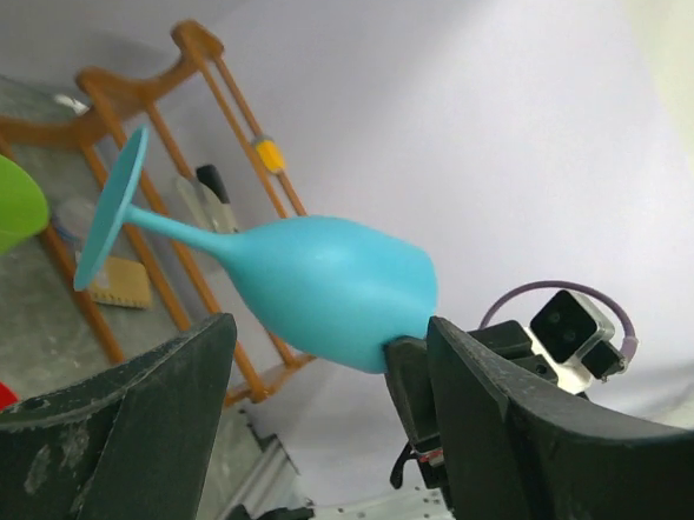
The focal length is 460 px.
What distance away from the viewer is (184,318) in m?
0.774

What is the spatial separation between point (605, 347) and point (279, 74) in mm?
687

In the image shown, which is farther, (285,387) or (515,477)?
(285,387)

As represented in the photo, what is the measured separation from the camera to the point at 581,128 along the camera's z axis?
748mm

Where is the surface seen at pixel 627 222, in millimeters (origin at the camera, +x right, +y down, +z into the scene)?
(465, -61, 759)

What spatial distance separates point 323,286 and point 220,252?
0.051 meters

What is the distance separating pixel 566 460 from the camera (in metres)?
0.060

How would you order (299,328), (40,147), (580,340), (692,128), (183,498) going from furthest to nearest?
(692,128)
(40,147)
(580,340)
(299,328)
(183,498)

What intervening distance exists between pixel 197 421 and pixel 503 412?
0.078 meters

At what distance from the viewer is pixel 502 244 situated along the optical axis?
78.8 centimetres

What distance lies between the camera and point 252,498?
725 mm

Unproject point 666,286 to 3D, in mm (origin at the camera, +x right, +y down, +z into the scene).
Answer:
(535, 45, 764)

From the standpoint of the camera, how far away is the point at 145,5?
70.0cm

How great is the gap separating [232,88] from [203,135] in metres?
0.171

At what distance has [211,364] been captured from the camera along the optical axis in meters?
0.128

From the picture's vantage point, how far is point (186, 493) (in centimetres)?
11.3

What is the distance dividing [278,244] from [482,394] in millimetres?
148

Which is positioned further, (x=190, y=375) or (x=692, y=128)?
(x=692, y=128)

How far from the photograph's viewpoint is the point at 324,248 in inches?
8.96

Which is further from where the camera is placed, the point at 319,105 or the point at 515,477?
the point at 319,105

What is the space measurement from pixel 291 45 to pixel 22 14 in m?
0.382

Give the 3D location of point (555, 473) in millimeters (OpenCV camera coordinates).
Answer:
(29, 30, 63)

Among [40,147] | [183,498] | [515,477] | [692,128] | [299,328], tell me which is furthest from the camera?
[692,128]
